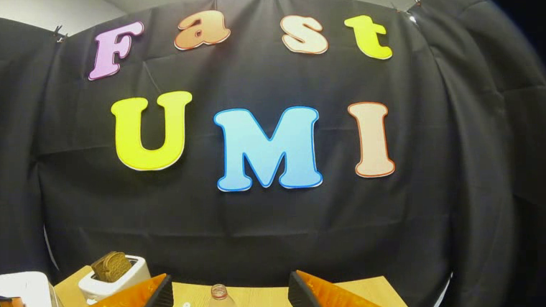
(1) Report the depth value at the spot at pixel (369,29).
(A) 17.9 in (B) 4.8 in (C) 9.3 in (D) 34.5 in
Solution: (D) 34.5 in
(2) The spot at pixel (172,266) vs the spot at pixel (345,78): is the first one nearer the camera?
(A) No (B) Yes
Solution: (B) Yes
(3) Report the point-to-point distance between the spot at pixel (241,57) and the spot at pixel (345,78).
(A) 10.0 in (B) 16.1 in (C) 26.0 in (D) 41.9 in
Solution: (B) 16.1 in
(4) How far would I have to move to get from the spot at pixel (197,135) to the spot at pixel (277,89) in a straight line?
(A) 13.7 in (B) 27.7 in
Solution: (A) 13.7 in
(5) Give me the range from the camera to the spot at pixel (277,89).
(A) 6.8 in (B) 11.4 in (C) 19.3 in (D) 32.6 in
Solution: (D) 32.6 in
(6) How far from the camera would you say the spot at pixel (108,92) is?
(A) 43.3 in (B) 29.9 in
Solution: (B) 29.9 in
